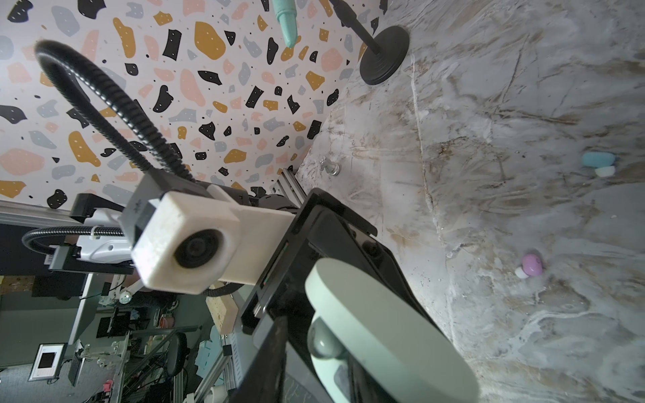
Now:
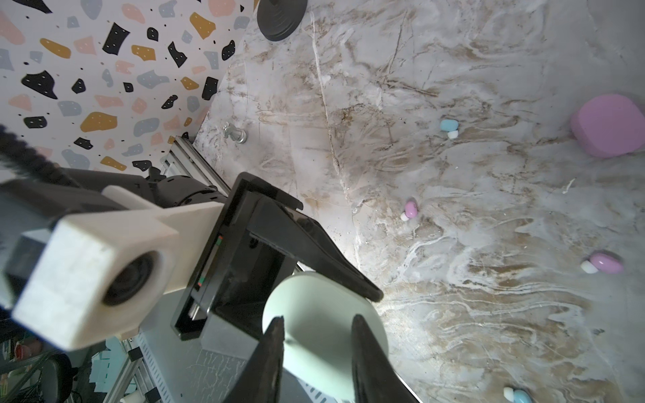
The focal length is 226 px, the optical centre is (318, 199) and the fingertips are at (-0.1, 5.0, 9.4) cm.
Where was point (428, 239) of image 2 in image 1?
[562, 311]
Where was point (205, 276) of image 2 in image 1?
[269, 277]
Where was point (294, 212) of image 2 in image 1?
[361, 233]
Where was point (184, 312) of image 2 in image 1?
[250, 308]
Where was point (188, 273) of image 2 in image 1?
[258, 271]
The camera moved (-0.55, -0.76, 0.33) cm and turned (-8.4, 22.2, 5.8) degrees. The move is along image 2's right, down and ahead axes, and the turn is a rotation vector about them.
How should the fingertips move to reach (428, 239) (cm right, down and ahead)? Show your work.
Match in image 1: (562, 311)
Lens distortion: small
With the camera's turn undone = (562, 311) rotated by (8.4, -22.2, -5.8) degrees = (423, 236)
Shift in x = 423 - 428 = -5 px, too small to triangulate
Estimated depth ≈ 31.3 cm
Right of the camera ≈ 15.3 cm
Down from the camera ≈ 5.3 cm
From the fingertips = (right, down, depth) - fingertips = (15.3, 5.3, 31.3) - (-0.1, 5.0, 9.4) = (15.4, 0.3, 21.9) cm
Between the fingers? no
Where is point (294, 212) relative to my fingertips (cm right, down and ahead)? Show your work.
Match in image 1: (361, 233)
Lens distortion: small, but non-square pixels can throw off triangulation
Estimated depth ≈ 15.5 cm
Right of the camera = (x - centre x) · depth / focal length = (294 - 318) · 15.5 / 226 = -1.6 cm
Down from the camera = (y - centre y) · depth / focal length = (212 - 199) · 15.5 / 226 = 0.9 cm
From the fingertips = (right, down, depth) - fingertips = (-1.6, 0.9, 15.5) - (-0.1, 5.0, 9.4) = (-1.5, -4.1, 6.1) cm
Between the fingers? no
